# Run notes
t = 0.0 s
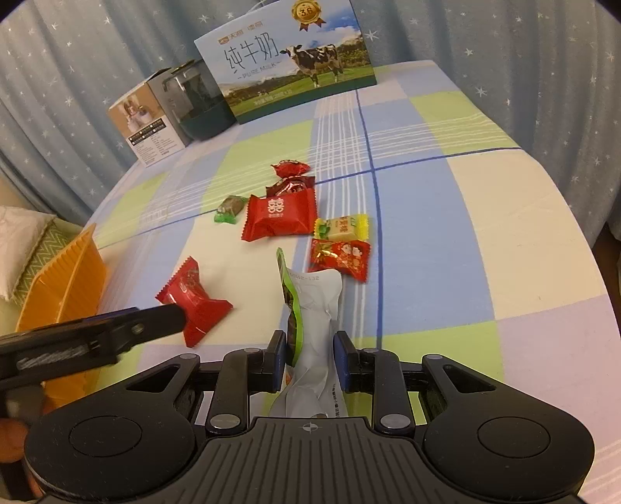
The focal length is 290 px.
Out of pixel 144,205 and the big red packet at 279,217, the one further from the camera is pixel 144,205.
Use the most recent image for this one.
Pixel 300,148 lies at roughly 35.4 cm from the camera.
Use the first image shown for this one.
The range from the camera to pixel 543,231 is 17.2 cm.
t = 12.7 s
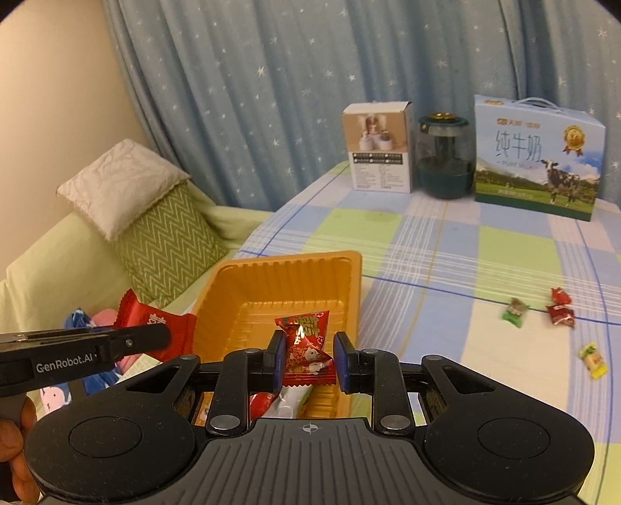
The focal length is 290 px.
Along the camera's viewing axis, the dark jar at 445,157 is 49.2 cm out.
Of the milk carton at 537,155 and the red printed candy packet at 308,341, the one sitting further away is the milk carton.
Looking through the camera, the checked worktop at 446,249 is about 43.0 cm away.
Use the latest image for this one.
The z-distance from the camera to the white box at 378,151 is 55.9 cm.
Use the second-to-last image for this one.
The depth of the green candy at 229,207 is 30.7 cm.
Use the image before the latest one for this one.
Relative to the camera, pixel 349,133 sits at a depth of 34.0 cm.
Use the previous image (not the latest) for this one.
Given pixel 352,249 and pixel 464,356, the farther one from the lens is pixel 352,249.
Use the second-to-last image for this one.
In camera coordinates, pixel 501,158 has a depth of 22.8 cm.
